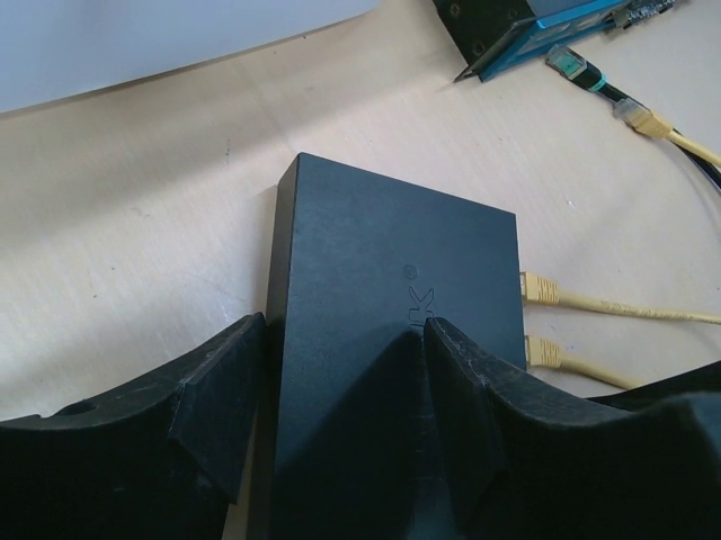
Question: Which is at less depth: pixel <380, 43> or pixel <258, 53>? Tell me briefly.
Answer: pixel <258, 53>

Question: Which is at less depth: pixel <336, 59> or pixel <571, 236>? Tell me briefly.
Answer: pixel <336, 59>

Question: Which is at less depth: pixel <638, 37> or pixel <368, 111>? Tell me briefly.
Answer: pixel <368, 111>

